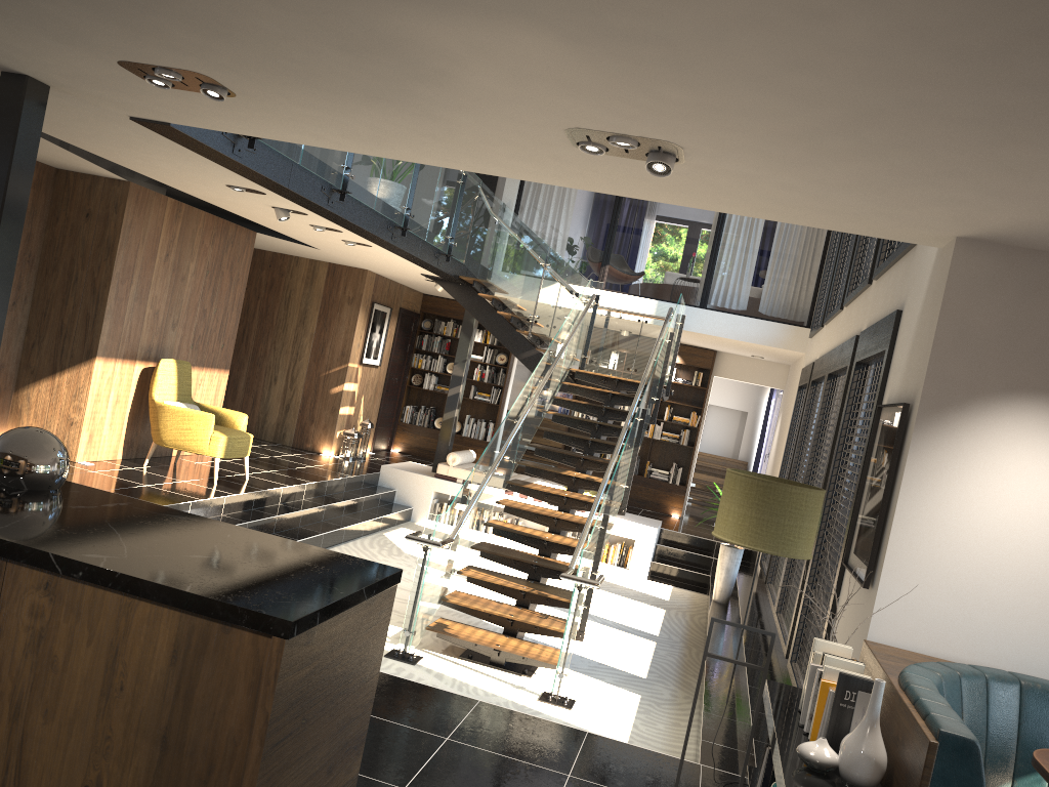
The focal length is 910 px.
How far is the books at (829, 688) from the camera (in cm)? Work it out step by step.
Edge pixels: (862, 662), (809, 735)
Actual span: about 35.1 cm
Span in pixels = sqrt((862 - 809)^2 + (735 - 662)^2) = 90 px
Distance from the camera = focal length * actual span / span in pixels = 910 * 35.1 / 90 = 354.9 cm
